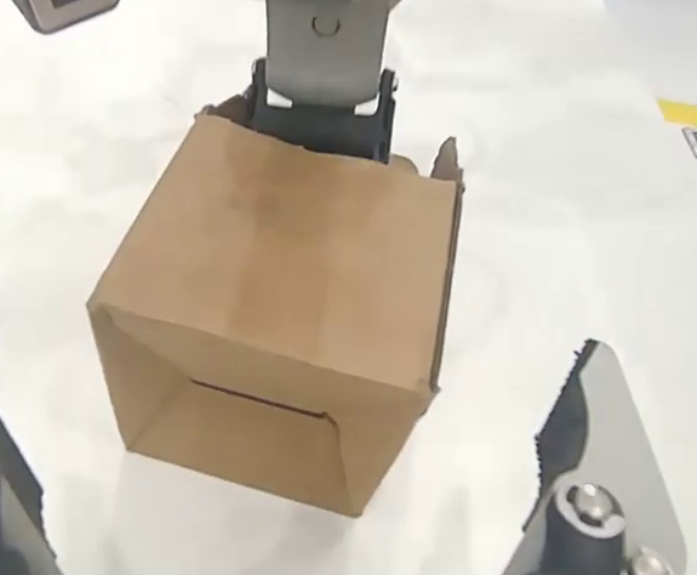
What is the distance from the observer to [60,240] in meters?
0.23

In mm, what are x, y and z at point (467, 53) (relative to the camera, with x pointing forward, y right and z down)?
(401, 78, -154)

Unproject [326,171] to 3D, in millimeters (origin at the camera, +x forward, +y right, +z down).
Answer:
(172, -7, -34)

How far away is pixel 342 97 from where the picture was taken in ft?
0.62

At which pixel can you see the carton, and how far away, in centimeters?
(279, 272), 14.4 centimeters

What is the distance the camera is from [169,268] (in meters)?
0.14

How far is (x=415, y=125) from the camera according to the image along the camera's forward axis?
33.6 centimetres

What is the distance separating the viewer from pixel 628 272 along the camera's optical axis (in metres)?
0.29

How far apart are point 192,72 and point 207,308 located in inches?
9.51

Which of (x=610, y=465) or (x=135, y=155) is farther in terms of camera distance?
(x=135, y=155)

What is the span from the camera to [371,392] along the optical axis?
0.13 meters

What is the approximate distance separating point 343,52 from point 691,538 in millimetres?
199

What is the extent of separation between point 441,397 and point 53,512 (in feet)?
0.46

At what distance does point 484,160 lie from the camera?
1.073 feet

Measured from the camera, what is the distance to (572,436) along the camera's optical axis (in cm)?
10.5

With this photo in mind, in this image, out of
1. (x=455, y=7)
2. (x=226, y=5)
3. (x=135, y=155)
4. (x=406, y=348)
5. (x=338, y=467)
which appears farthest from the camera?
(x=455, y=7)

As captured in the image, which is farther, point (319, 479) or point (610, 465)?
point (319, 479)

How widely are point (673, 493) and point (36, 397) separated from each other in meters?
0.23
